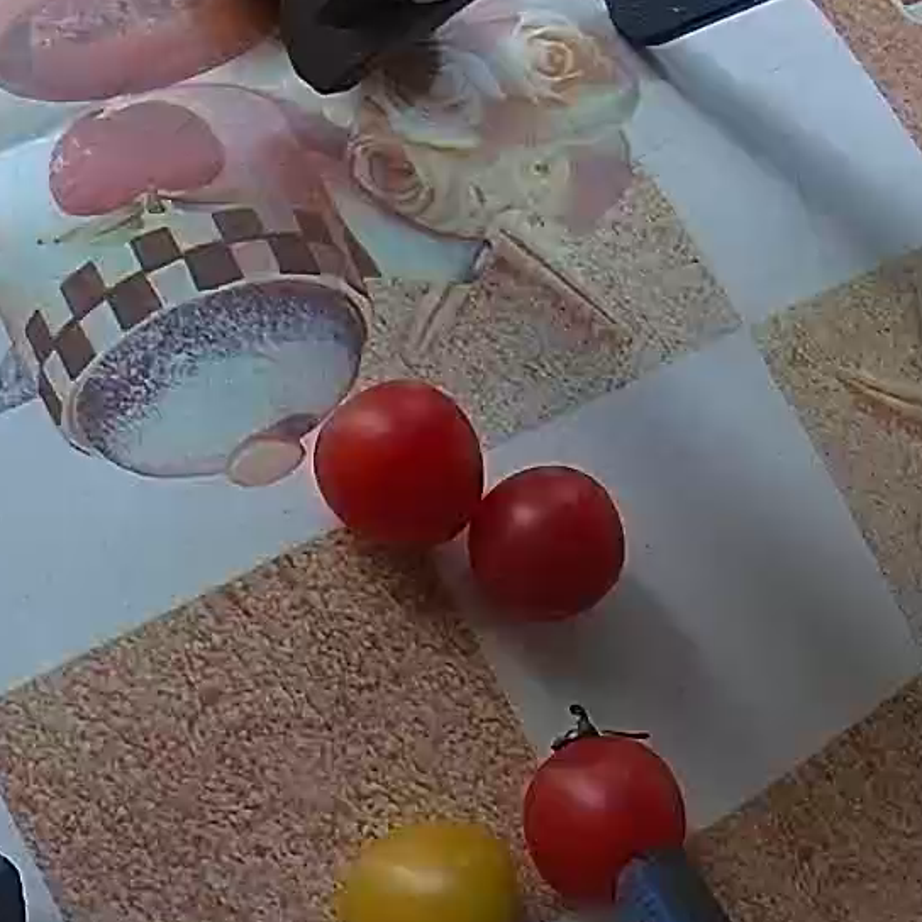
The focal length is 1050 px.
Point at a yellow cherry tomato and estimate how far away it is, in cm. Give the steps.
Pixel: (431, 905)
Edges: (333, 909), (524, 909)
Size in pixels = 524 − 333 = 191 px
Real size ≈ 2.3 cm
Distance from the camera = focal length × real size / size in pixels = 1050 × 2.3 / 191 = 12.6 cm
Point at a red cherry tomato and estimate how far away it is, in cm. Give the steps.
Pixel: (600, 816)
Edges: (527, 854), (657, 753)
Size in pixels = √((657 − 527)² + (854 − 753)²) = 165 px
Real size ≈ 2.0 cm
Distance from the camera = focal length × real size / size in pixels = 1050 × 2.0 / 165 = 12.7 cm
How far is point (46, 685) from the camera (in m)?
0.132
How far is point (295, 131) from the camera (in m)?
0.152
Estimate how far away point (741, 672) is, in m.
0.143
